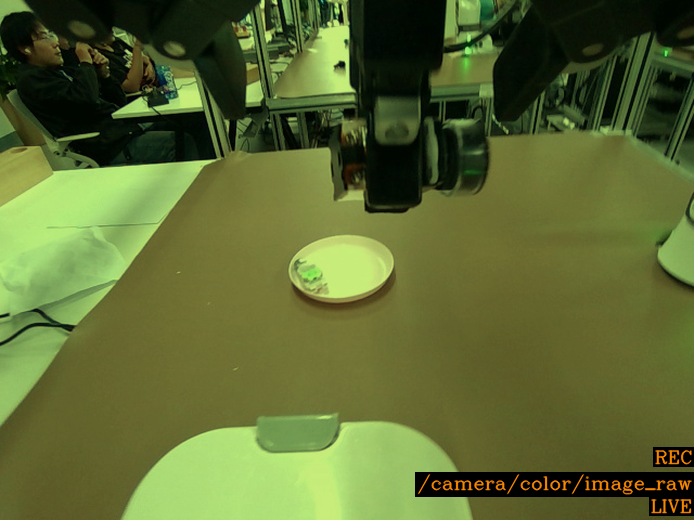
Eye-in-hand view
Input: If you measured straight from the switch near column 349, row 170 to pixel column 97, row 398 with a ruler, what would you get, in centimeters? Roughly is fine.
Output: 50 cm.
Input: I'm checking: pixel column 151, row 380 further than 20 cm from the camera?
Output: Yes.
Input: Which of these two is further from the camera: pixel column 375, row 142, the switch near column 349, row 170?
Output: The switch near column 349, row 170.
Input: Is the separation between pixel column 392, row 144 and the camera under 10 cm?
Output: No.
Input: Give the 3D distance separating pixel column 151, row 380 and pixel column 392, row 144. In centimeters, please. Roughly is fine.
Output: 50 cm.
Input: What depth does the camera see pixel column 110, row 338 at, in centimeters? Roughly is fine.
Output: 66 cm.
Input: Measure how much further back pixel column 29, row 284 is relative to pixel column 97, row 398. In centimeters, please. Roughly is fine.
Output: 24 cm.
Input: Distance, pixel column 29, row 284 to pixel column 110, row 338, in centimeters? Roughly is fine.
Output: 29 cm.
